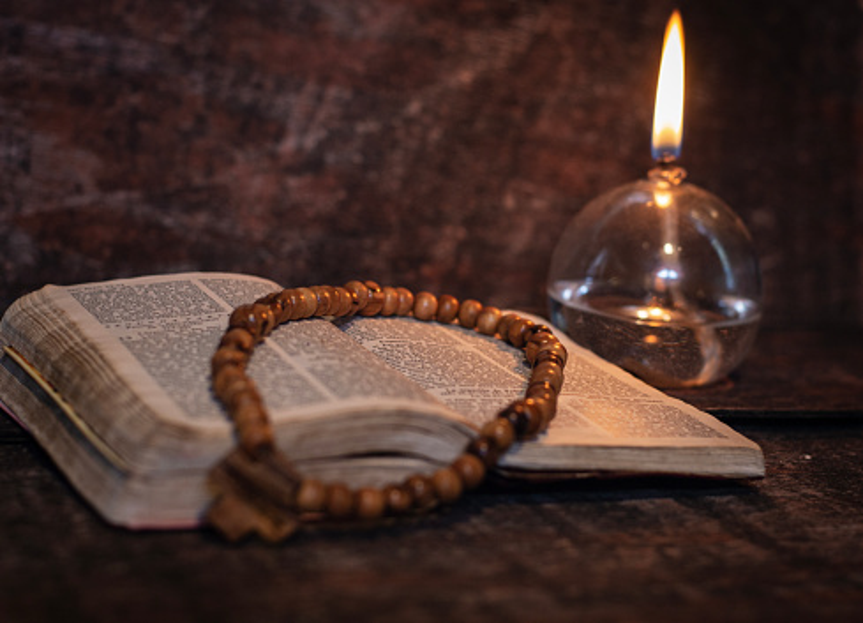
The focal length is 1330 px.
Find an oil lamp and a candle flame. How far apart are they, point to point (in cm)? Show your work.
Oil lamp: pixel (659, 263), depth ≈ 45.5 cm
Candle flame: pixel (669, 94), depth ≈ 45.4 cm
Difference in the image plane ≈ 5.8 cm
Depth difference = 45.5 − 45.4 = 0.1 cm
Total distance = √(difference in the image plane² + depth difference²) = √(5.8² + 0.1²) = 5.8 cm
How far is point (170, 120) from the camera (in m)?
0.52
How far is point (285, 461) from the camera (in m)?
0.33
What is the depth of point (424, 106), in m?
0.55
